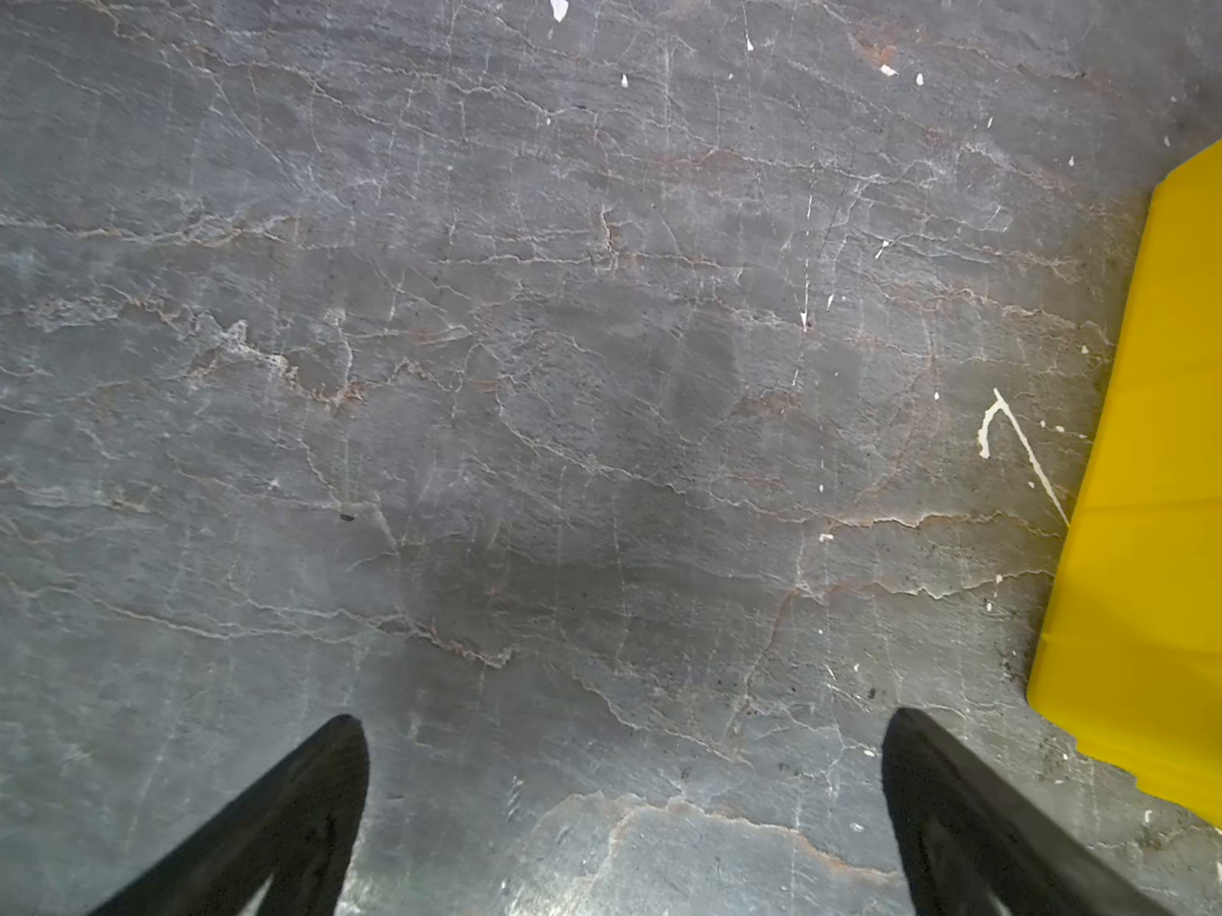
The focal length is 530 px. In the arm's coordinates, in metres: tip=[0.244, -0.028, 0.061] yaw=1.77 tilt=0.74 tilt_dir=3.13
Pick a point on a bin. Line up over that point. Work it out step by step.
Bin: at (1208, 661)
Going straight down, the gripper lands at: (583, 710)
Error right in the picture ≈ 0.143 m
Error up in the picture ≈ 0.013 m
Picture right, in the arm's axes = (cos(yaw), sin(yaw)) = (cos(1.77), sin(1.77)) = (-0.198, 0.980)
Picture up, in the arm's axes = (-sin(yaw), cos(yaw)) = (-0.980, -0.198)
Move = error right × picture right + error up × picture up = 0.143 × (-0.198, 0.980) + 0.013 × (-0.980, -0.198) = (-0.041, 0.138) m
New position = tip + move = (0.244, -0.028) + (-0.041, 0.138) = (0.203, 0.110) m
Distance to move = √((-0.041)² + 0.138²) = 0.144 m
Lined up before the move (within 0.02 m)? 0.144 ≥ 0.02, so no
